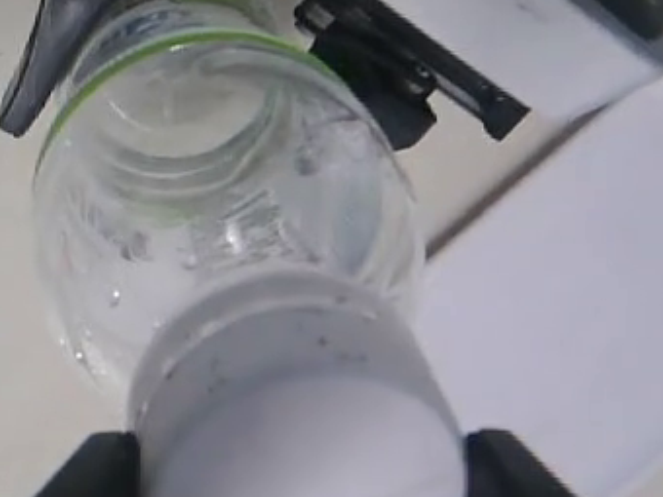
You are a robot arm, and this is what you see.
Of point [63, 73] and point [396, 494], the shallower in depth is point [396, 494].
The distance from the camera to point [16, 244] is 33.6 cm.
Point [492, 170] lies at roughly 40.2 cm from the camera.
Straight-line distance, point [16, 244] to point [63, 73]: 11.0 cm.
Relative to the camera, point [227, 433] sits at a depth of 9.8 cm.
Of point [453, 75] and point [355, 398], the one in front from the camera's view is point [355, 398].
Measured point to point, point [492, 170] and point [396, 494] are 31.2 cm apart.
